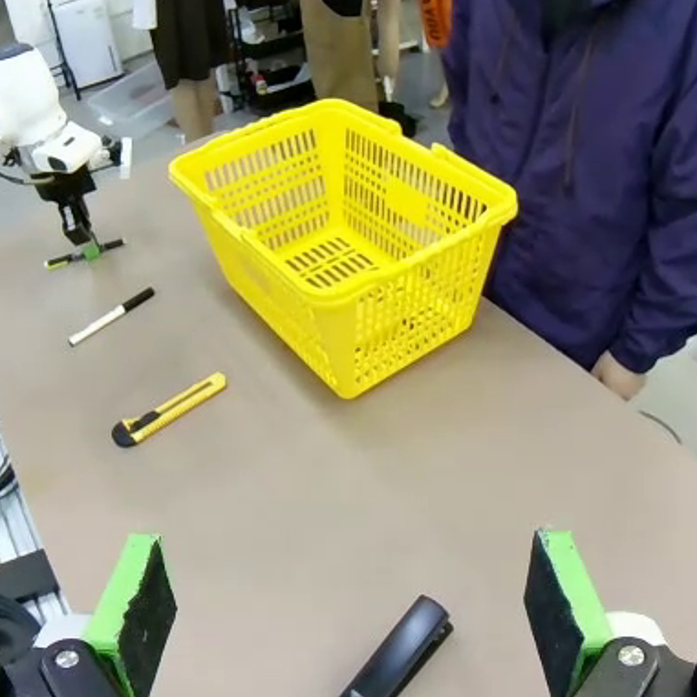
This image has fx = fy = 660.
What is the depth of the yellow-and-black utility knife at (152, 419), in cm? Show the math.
Physical span ~ 14.4 cm
Opposite edges: (113, 440), (226, 383)
Span in the image = sqrt((226 - 113)**2 + (440 - 383)**2) = 127 px
Depth = focal length * physical span / span in the image = 660 * 14.4 / 127 = 74.8 cm
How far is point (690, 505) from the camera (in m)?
0.586
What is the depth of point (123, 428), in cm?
70.9
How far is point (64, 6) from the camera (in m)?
3.503
